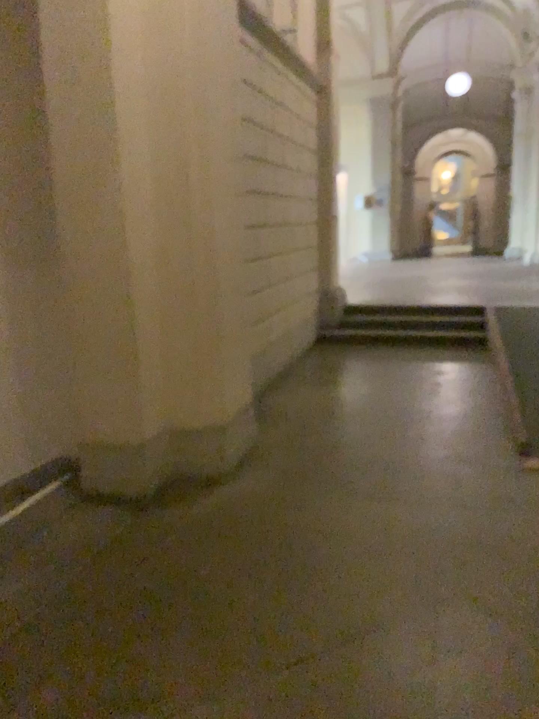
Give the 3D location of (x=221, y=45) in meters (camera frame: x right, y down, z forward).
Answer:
(-0.24, -1.59, 3.16)

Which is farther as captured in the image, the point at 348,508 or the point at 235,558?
the point at 348,508

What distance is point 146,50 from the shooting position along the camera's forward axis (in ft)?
10.2

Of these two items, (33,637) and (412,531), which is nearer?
(33,637)

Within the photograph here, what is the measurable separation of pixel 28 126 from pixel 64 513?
2.19 metres

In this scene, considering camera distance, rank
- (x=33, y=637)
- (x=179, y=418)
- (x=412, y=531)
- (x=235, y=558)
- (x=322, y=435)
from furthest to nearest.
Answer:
(x=322, y=435)
(x=179, y=418)
(x=412, y=531)
(x=235, y=558)
(x=33, y=637)

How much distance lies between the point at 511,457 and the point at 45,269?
3.09 m

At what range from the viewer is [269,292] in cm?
451

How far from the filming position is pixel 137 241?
3250 mm

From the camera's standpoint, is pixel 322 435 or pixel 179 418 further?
pixel 322 435

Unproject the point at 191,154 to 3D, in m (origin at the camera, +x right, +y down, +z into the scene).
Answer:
(-0.42, -1.06, 3.26)

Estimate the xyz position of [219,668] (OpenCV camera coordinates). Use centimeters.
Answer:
(-17, 108, 207)

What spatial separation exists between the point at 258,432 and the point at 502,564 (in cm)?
198

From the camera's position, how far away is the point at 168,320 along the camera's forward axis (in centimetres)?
340

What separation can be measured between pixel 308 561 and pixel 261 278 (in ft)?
6.84

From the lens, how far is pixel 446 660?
2088 millimetres

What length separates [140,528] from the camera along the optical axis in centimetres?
304

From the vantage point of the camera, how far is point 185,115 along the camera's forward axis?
322cm

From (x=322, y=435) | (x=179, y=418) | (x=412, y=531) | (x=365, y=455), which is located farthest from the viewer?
(x=322, y=435)

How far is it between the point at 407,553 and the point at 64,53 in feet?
9.42

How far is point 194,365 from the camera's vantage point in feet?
11.4

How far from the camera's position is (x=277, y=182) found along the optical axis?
4.81 m

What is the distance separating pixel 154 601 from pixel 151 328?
1469 mm
